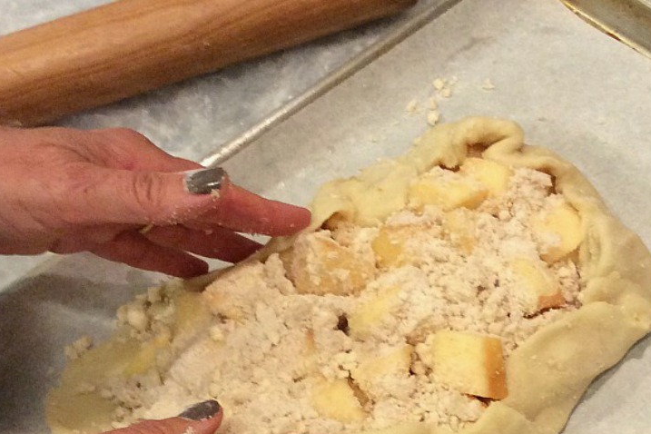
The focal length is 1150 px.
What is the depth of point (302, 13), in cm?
63.1
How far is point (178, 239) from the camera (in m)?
0.537
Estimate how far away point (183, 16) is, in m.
0.619
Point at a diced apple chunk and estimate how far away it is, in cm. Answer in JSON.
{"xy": [326, 267], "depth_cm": 51.7}
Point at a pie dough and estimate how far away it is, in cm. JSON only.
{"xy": [442, 354], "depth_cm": 49.4}
